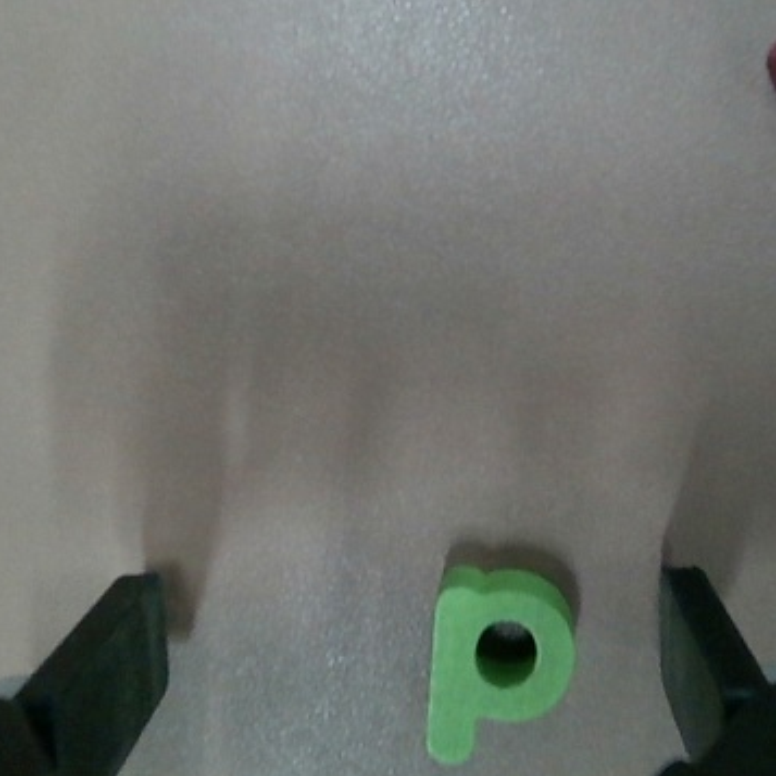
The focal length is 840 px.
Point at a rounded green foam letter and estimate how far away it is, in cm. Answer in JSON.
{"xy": [505, 642], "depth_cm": 14.9}
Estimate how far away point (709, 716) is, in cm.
11.8
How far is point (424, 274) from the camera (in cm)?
14.4
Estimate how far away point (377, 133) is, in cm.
14.2
